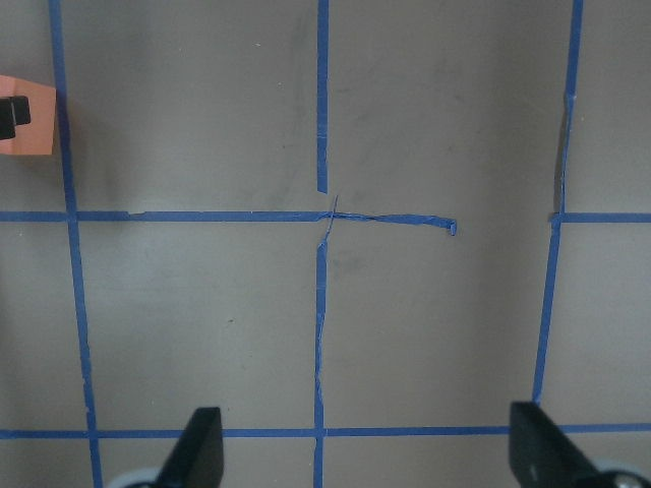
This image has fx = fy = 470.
What lateral correction lines the TCP up with the orange block seen at [35, 136]?
a) left: 27.3 centimeters
b) right: 27.3 centimeters
Answer: a
how far forward must the claw go to be level with the orange block seen at [35, 136]
a) 89.1 centimeters
b) 48.8 centimeters
c) 14.6 centimeters
d) 26.7 centimeters
Answer: d
In the eye-in-hand camera, how far vertically is the orange block seen at [35, 136] from the gripper's approach line?
a) down: 12.7 centimeters
b) up: 12.7 centimeters
Answer: b
